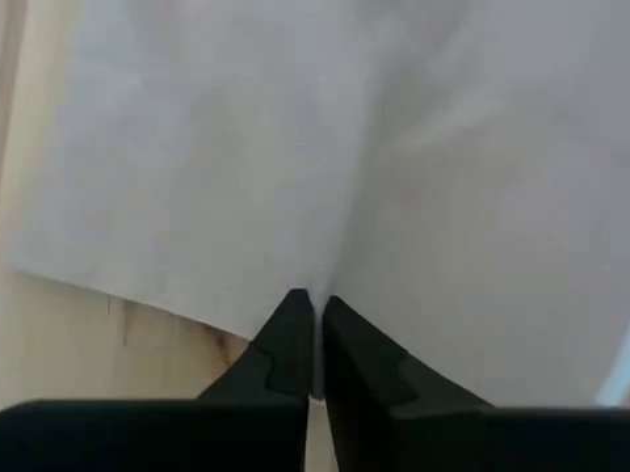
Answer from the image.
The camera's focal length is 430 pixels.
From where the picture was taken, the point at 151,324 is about 0.133 m away.
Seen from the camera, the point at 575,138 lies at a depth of 0.157 m.
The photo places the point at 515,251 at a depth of 0.151 m.
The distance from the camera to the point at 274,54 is 0.137 m.
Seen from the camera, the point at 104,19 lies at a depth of 0.134 m.
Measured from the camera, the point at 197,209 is 0.133 m away.
